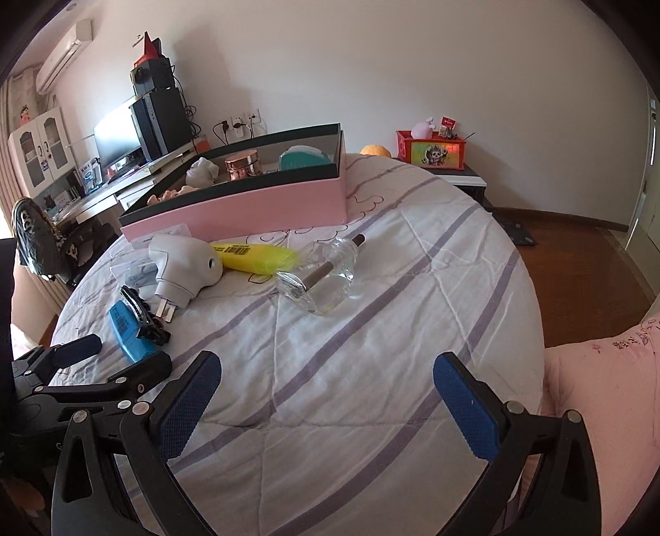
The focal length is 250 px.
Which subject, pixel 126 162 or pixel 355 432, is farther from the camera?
pixel 126 162

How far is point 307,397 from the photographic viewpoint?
0.115m

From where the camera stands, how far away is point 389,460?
0.086 meters

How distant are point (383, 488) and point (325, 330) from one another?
0.296 ft

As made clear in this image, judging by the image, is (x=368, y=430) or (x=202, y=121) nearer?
(x=368, y=430)

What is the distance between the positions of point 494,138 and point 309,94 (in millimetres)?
1070

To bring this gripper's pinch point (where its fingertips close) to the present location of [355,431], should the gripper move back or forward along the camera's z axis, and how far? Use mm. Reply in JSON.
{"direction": "back", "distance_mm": 31}

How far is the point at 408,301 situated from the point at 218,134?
1.494 meters

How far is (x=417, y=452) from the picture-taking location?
86mm

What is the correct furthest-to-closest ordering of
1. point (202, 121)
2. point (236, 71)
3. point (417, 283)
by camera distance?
point (202, 121), point (236, 71), point (417, 283)

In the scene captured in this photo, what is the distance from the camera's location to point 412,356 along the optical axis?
0.121 m

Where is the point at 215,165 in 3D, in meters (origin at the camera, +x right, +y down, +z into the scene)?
(-0.184, -0.197, 0.368)

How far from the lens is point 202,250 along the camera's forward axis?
0.567 feet

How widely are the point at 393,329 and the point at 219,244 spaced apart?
0.170 m

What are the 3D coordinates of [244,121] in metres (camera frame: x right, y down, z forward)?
(-0.440, -0.883, 1.144)

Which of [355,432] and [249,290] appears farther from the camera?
[249,290]

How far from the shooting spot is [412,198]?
238 mm

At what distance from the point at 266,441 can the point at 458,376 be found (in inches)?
3.49

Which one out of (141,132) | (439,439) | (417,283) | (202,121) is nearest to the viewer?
(439,439)

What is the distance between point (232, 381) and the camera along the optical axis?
127mm

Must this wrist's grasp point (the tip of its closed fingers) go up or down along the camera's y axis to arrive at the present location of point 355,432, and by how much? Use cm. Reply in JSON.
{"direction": "down", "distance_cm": 3.0}

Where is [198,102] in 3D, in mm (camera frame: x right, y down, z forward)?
(-722, -1021, 1044)

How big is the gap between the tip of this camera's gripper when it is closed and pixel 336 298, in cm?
3.9

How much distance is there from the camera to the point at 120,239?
309 millimetres

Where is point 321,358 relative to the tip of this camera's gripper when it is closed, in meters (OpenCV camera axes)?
(-0.003, 0.004, 0.000)

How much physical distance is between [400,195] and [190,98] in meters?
1.496

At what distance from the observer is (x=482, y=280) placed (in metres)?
0.148
